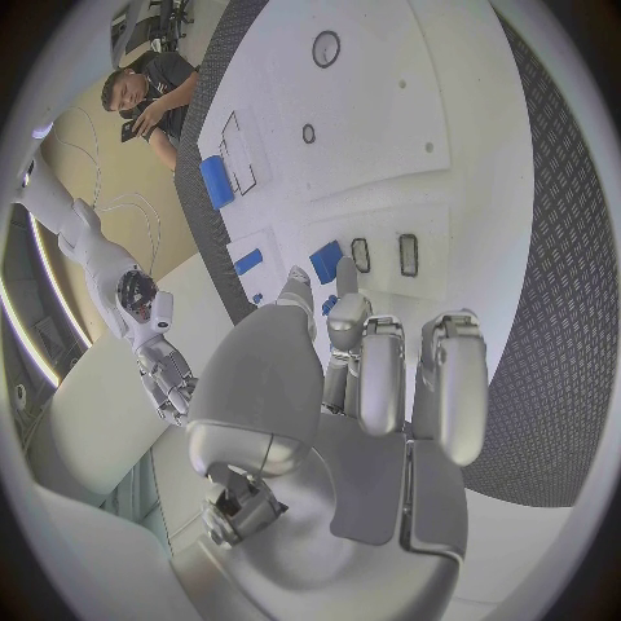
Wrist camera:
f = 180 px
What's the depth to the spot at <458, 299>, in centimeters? 9 cm
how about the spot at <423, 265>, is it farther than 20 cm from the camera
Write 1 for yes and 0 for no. 0
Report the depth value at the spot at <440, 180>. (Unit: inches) 3 in
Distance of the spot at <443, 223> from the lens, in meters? 0.08 m
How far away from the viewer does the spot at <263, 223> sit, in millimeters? 198 mm
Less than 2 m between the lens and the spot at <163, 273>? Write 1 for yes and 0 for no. 1
